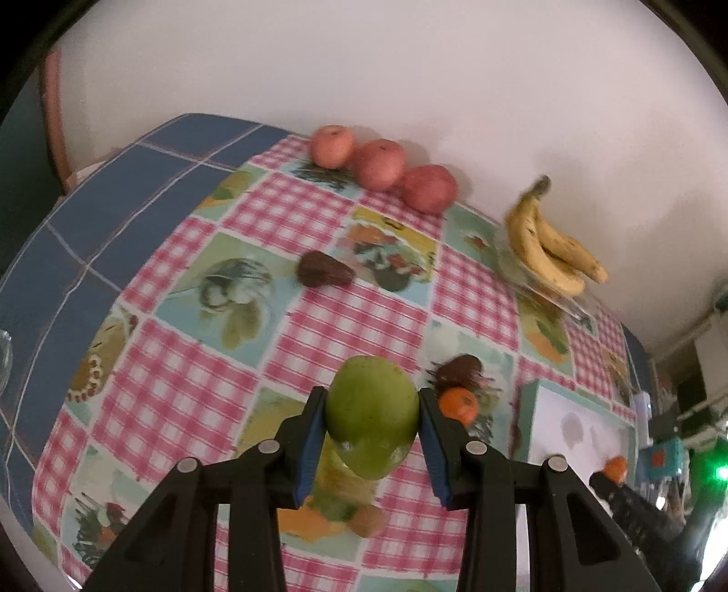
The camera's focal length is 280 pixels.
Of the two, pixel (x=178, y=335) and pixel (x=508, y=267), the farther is pixel (x=508, y=267).
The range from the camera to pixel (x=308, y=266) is 23.8 cm.
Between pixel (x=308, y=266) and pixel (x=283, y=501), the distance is 20.4 cm.
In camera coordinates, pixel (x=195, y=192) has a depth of 27.6 cm.
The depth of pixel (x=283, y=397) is 20.6 cm.
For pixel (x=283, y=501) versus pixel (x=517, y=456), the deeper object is pixel (x=517, y=456).
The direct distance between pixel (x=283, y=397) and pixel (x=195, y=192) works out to 27.8 cm.
